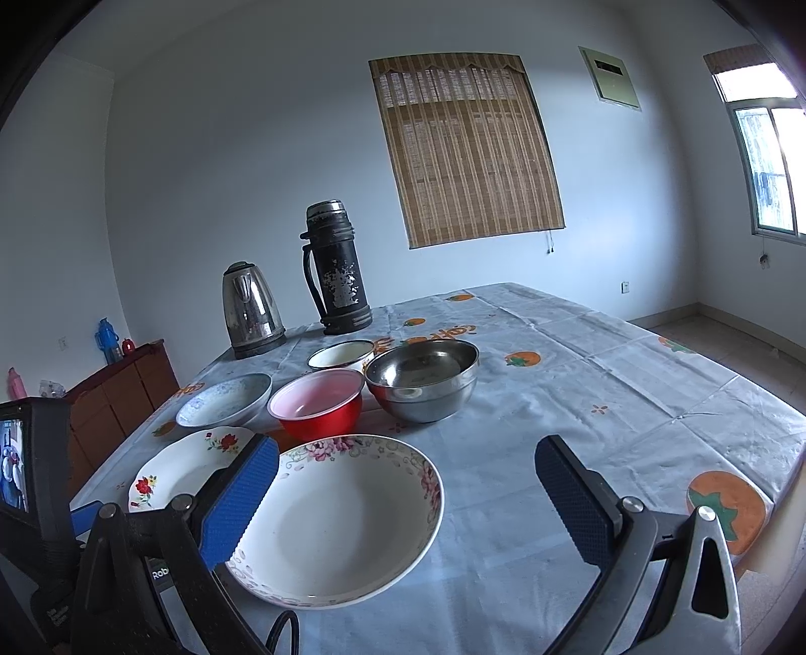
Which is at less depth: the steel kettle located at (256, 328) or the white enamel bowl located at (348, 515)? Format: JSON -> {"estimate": "white enamel bowl"}
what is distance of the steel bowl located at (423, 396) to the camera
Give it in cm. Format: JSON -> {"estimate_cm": 28.7}
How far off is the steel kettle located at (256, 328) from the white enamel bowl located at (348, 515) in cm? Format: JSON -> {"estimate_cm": 66.0}
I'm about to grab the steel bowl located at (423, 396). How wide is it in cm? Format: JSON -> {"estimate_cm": 10.9}
